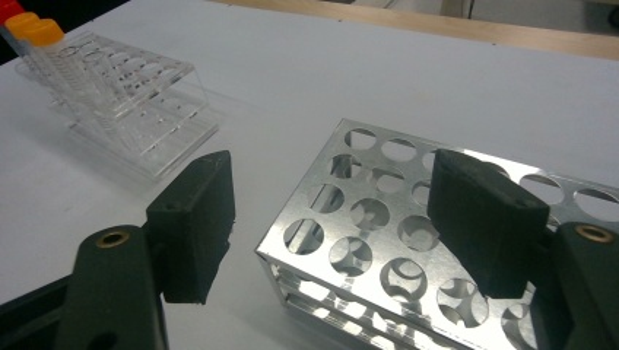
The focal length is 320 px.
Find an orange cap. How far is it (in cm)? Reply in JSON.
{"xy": [44, 32], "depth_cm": 21.5}
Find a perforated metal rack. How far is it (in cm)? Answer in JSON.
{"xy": [364, 269], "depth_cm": 13.3}
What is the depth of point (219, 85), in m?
0.367
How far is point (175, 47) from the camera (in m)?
0.439
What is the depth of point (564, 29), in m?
1.638
